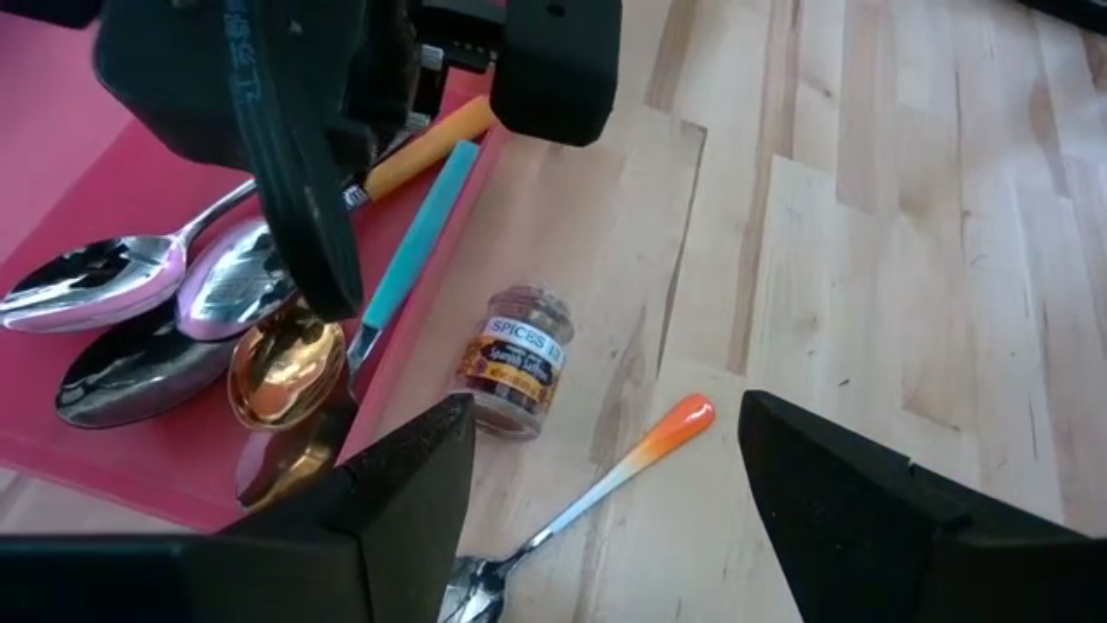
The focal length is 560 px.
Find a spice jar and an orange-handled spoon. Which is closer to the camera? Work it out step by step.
Spice jar: at (516, 360), depth ≈ 21.4 cm
Orange-handled spoon: at (595, 494), depth ≈ 23.7 cm
Comparison: 21.4 < 23.7
Closer to the camera: spice jar
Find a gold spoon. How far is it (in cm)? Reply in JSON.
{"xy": [284, 367], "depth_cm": 20.9}
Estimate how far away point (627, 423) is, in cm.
25.6
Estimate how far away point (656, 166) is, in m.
0.32
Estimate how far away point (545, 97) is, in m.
0.17
